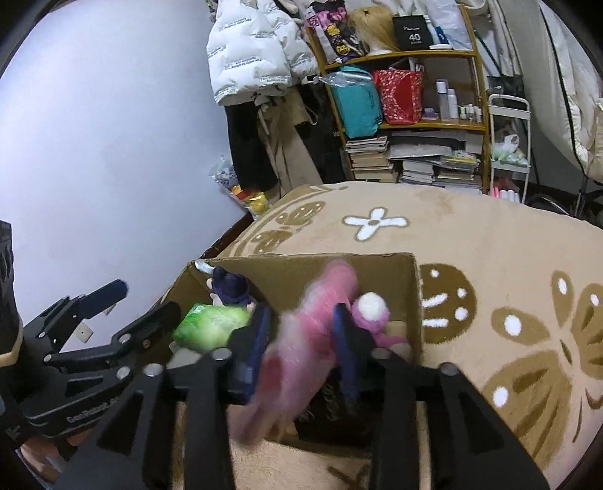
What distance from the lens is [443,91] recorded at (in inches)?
25.70

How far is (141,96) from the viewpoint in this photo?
0.71m

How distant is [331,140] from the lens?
1070 mm

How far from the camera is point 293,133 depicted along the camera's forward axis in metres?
0.98

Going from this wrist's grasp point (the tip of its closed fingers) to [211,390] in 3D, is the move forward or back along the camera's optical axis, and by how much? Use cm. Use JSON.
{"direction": "back", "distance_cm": 7.1}

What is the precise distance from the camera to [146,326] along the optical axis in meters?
0.11

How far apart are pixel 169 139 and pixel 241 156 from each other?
1.271 ft

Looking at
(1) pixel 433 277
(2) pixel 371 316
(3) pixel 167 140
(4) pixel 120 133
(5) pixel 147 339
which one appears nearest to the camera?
(5) pixel 147 339

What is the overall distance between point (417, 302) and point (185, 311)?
237 mm

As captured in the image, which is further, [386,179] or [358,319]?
[386,179]

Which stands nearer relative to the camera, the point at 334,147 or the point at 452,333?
the point at 452,333

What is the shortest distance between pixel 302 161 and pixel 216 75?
22.52 inches

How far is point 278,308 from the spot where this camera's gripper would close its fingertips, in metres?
0.15

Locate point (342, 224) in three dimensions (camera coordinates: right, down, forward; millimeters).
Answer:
(73, -46, 398)

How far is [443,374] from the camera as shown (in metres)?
0.06

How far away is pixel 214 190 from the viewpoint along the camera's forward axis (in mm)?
1159

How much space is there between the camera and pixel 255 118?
0.89m

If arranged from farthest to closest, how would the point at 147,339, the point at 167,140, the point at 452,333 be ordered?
the point at 167,140, the point at 452,333, the point at 147,339

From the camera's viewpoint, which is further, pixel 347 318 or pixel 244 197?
pixel 244 197

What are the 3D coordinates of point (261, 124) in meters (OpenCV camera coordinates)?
(-0.172, -0.557, 0.918)

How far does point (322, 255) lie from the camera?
0.19 m

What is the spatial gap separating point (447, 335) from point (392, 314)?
0.231 ft

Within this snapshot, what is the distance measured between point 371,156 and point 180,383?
108.7 centimetres

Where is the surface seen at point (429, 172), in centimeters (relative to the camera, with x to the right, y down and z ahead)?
(58.4, -35.4, 89.7)

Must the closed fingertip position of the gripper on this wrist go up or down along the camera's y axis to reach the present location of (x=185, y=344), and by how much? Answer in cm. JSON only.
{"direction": "down", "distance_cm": 5.1}

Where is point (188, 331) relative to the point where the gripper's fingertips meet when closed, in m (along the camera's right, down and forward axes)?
(-0.105, 0.039, 0.060)

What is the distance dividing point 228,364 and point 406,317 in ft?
0.63
